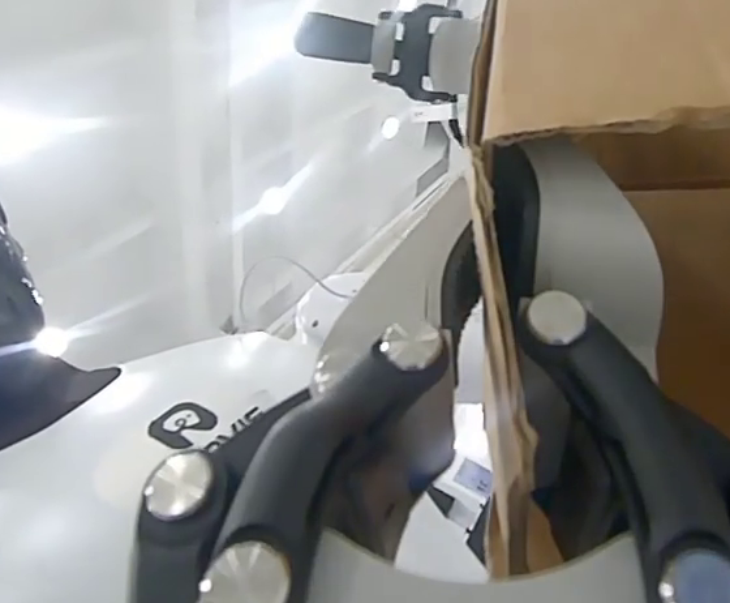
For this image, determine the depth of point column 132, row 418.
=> 39.8 centimetres, roughly.
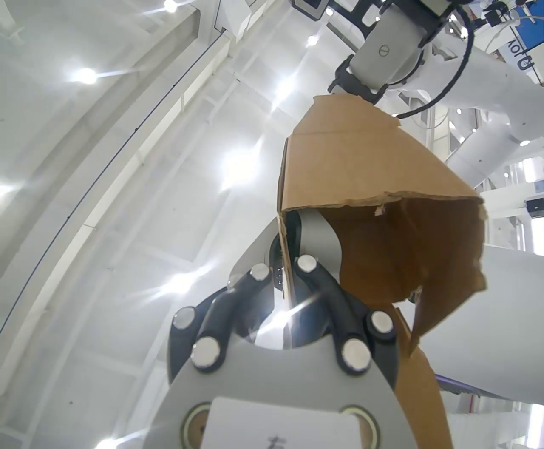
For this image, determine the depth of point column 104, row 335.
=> 304.3 centimetres, roughly.
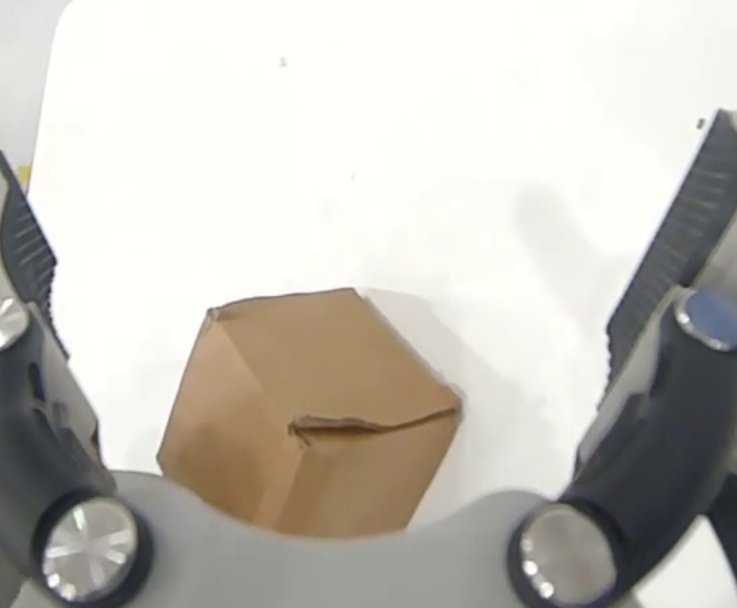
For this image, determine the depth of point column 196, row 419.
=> 26.2 centimetres, roughly.
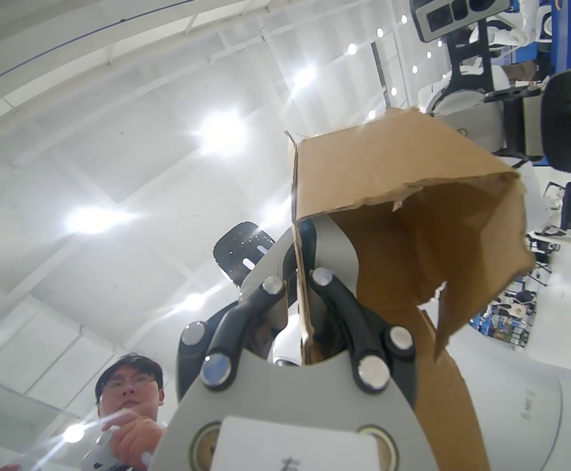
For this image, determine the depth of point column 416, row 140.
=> 11.1 centimetres, roughly.
